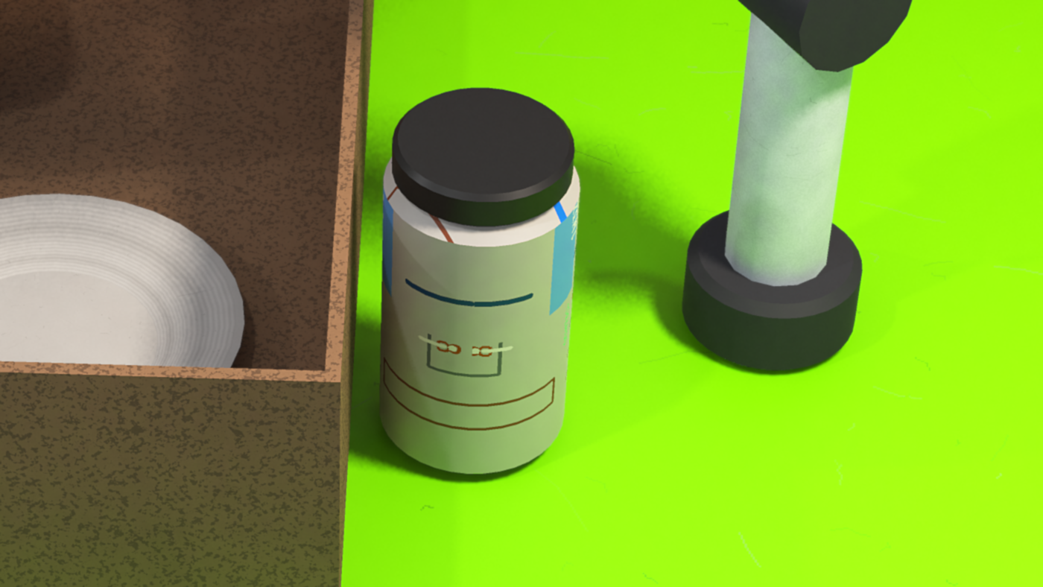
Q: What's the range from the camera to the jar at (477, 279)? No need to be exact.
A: 1129 millimeters
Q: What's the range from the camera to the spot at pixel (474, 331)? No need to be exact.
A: 1145 millimeters
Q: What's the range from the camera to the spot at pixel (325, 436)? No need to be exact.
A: 1076 millimeters
